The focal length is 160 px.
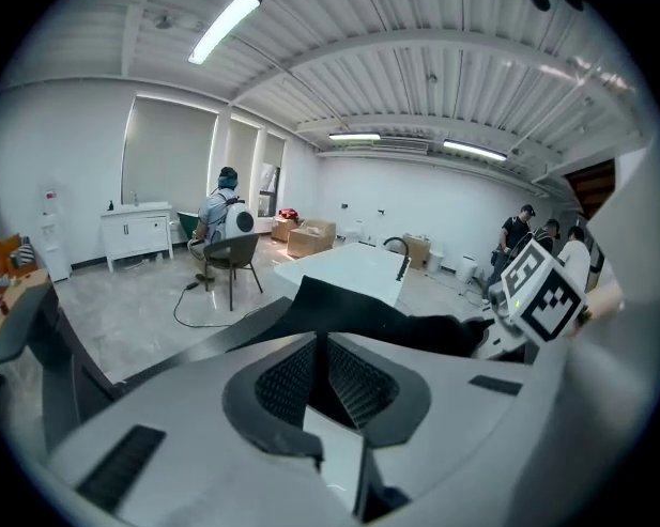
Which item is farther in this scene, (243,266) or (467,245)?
(467,245)

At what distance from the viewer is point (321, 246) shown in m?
2.832

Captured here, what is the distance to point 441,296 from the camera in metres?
2.313

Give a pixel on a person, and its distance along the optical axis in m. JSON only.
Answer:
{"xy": [213, 208], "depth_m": 1.120}

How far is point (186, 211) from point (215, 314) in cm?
232.0

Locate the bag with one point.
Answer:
(390,319)

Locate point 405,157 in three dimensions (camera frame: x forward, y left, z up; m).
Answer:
(3.309, -1.880, 2.572)

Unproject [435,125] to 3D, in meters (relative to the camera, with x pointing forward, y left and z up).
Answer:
(1.911, -1.811, 2.297)

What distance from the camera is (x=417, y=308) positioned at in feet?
6.338

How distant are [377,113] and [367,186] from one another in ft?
6.849

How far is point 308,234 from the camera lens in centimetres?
267.9

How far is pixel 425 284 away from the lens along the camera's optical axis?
2.693m

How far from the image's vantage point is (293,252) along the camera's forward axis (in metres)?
2.866

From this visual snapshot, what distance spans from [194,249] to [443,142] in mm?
4417

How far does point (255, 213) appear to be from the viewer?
11.700 ft

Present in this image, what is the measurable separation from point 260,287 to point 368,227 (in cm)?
369.1

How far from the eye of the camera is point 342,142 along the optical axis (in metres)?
3.905

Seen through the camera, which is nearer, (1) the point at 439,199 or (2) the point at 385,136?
(2) the point at 385,136

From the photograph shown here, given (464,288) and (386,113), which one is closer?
(386,113)
